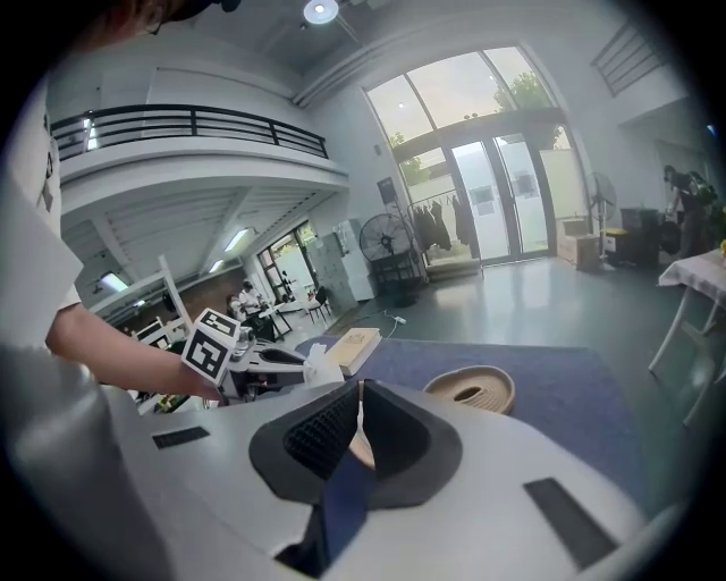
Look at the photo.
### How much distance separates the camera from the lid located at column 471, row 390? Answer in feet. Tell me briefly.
Estimated at 1.0 feet.

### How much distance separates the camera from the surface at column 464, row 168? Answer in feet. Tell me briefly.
Somewhere near 7.9 feet.

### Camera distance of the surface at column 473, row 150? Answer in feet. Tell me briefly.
Somewhere near 7.1 feet.

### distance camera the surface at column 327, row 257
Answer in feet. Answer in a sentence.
It's 12.0 feet away.

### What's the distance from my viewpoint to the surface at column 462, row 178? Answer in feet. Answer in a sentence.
The camera is 8.2 feet from the surface at column 462, row 178.

